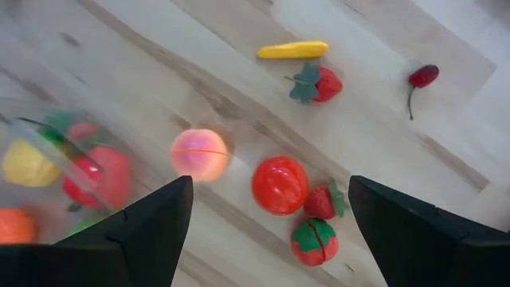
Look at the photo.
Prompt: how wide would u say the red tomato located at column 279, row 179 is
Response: 5.1 centimetres

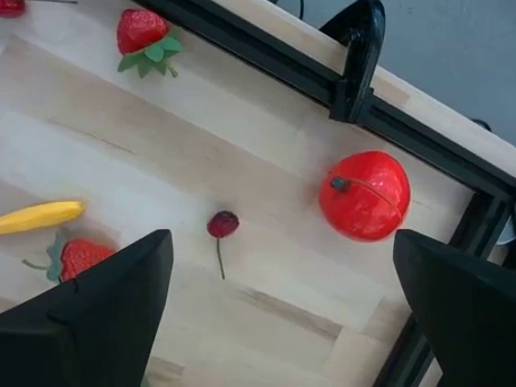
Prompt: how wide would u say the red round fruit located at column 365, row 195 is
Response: 5.6 centimetres

